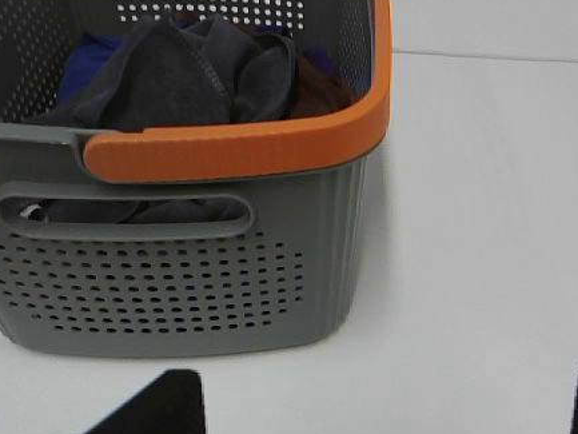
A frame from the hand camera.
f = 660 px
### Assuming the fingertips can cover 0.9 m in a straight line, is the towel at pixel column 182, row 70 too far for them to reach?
no

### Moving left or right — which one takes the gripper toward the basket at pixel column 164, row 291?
left

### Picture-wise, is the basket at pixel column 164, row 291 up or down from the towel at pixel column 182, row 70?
down

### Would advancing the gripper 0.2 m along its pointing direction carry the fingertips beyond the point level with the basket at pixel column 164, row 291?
no

